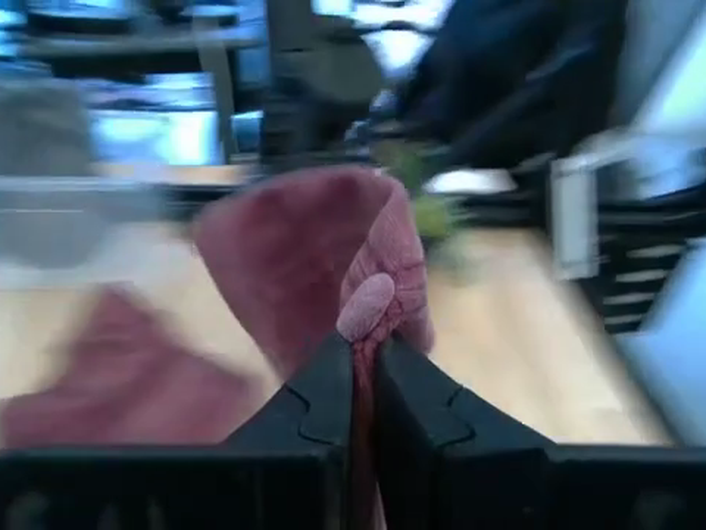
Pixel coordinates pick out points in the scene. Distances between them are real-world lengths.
Q1. Can you measure pixel x=99, y=231 to pixel x=511, y=181? Reply in plain English.
A1. Best guess: 0.586 m.

Q2. From where this photo was taken, how far away is pixel x=115, y=362? Reply in plain English.
A2. Roughly 0.376 m.

Q3. For this image, determine the depth of pixel x=0, y=410. Reply in plain English.
A3. 0.346 m from the camera.

Q4. What is the distance between the camera and pixel x=99, y=231? Reply in plain English.
A4. Looks like 0.473 m.

Q5. Okay, pixel x=434, y=245 versus pixel x=618, y=228: which one's closer to the camera? Reply in plain English.
A5. Pretty sure it's pixel x=434, y=245.

Q6. How far into the scene is pixel x=511, y=181, counting from the camera? Reply in plain English.
A6. 0.756 m or so.

Q7. What is the distance between the camera and pixel x=387, y=320? Reply in plain English.
A7. Its depth is about 0.103 m.

